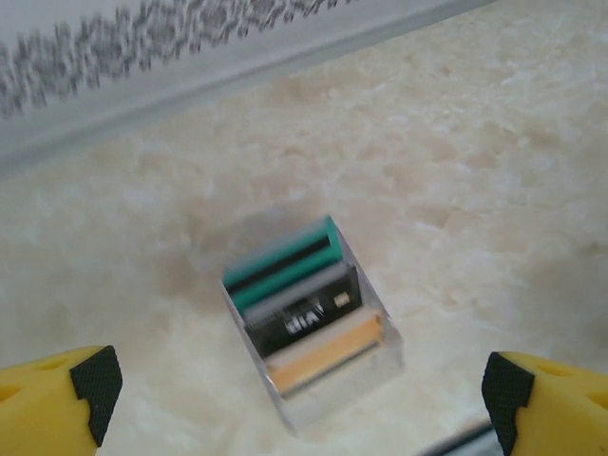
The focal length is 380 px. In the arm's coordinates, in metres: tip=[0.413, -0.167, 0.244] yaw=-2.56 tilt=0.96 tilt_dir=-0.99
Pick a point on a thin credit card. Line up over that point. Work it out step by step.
Thin credit card: at (326, 304)
Spot straight below the gripper: (301, 415)
Offset right in the image ≈ 0.019 m
Offset up in the image ≈ 0.074 m
Image right, in the arm's axes = (cos(yaw), sin(yaw)) = (cos(-2.56), sin(-2.56)) = (-0.836, -0.549)
Image up, in the arm's axes = (-sin(yaw), cos(yaw)) = (0.549, -0.836)
Move = offset right · image right + offset up · image up = 0.019 · (-0.836, -0.549) + 0.074 · (0.549, -0.836) = (0.025, -0.072) m
New position = tip + move = (0.413, -0.167) + (0.025, -0.072) = (0.438, -0.239) m
Distance to move = √(0.025² + (-0.072)²) = 0.076 m
Lined up to begin with (within 0.02 m)? 0.076 ≥ 0.02, so no
